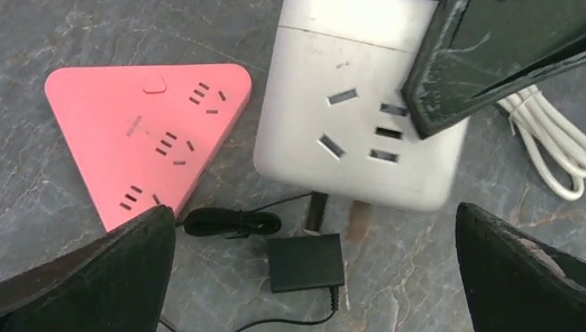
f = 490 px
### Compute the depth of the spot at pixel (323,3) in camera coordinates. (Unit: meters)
0.12 m

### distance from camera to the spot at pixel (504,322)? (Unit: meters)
0.11 m

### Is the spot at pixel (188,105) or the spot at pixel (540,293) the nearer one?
the spot at pixel (540,293)

